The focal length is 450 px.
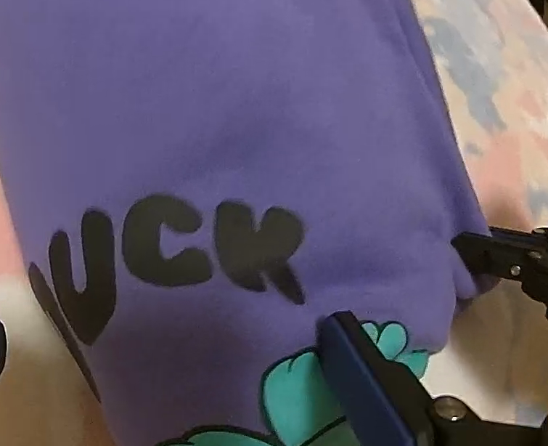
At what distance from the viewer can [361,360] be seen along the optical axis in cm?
9.6

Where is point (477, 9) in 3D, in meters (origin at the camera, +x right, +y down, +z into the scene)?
(0.248, -0.231, 0.436)

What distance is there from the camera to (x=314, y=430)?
11.2cm

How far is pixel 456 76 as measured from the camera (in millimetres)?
357

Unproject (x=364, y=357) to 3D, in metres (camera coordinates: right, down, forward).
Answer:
(0.021, 0.030, 0.097)

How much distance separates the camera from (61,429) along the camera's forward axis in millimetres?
149

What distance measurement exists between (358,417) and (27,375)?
130 millimetres

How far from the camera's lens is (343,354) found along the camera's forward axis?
102 millimetres

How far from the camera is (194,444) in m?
0.107

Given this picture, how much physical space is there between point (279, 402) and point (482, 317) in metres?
0.211

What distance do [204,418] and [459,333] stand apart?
0.654 feet

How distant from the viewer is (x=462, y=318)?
0.260m

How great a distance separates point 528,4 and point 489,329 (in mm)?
521

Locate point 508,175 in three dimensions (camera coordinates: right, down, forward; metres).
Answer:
(0.200, -0.035, 0.338)

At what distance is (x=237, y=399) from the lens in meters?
0.106

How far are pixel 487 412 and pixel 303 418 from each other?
0.202m

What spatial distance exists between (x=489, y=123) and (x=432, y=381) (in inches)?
9.06

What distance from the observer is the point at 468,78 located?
0.365m
